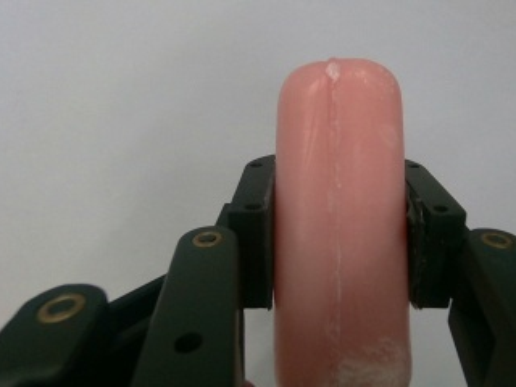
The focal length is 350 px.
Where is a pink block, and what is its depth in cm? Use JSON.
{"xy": [341, 305], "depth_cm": 6.6}
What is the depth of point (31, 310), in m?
0.055
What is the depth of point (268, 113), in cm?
18.8
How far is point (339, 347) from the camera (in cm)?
6.5
